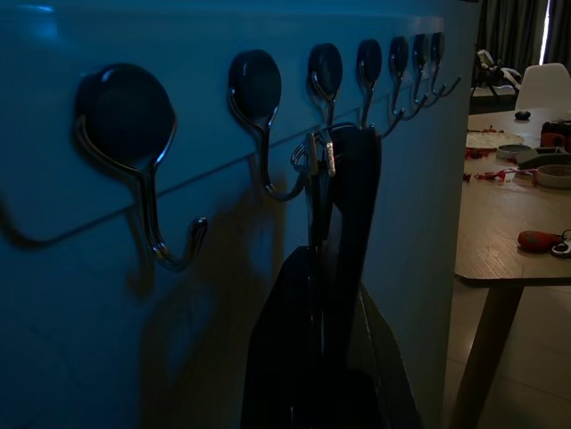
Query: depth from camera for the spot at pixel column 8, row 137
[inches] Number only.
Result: 2.4
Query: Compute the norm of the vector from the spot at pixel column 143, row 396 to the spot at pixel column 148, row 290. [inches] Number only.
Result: 1.2
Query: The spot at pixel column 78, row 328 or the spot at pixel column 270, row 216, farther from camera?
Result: spot at pixel column 270, row 216
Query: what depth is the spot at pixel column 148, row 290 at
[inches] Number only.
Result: 3.6
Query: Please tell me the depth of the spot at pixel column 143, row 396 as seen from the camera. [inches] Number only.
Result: 3.8
